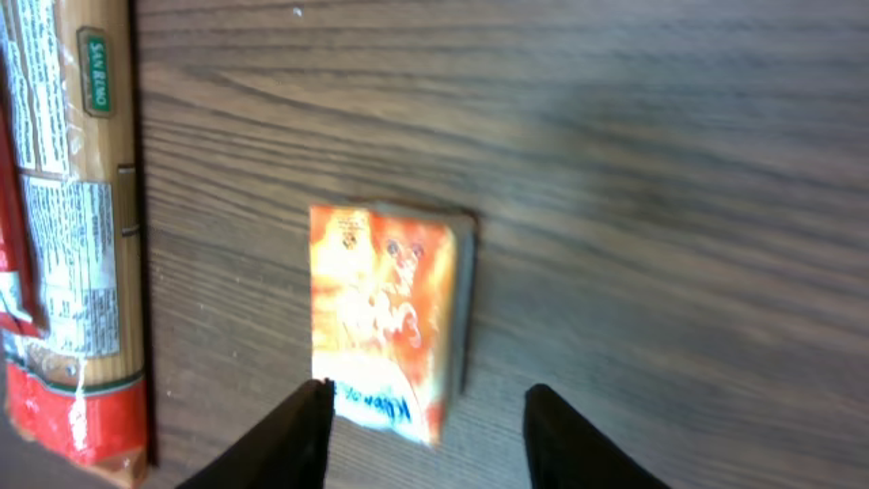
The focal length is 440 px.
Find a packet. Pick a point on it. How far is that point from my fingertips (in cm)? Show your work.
Where the fingertips would meet: pixel (429, 404), depth ≈ 9.5 cm
Packet: pixel (390, 250), depth ≈ 13.5 cm
Forward = object depth - fingertip depth = 13.5 - 9.5 = 4.0 cm
Right of the fingertips ≈ -1.2 cm
Down from the fingertips ≈ -3.2 cm
Total distance = √(forward² + right² + down²) = √(4.0² + (-1.2)² + (-3.2)²) = 5.3 cm
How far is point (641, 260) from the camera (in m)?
0.135
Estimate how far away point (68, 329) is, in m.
0.195
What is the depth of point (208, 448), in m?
0.225
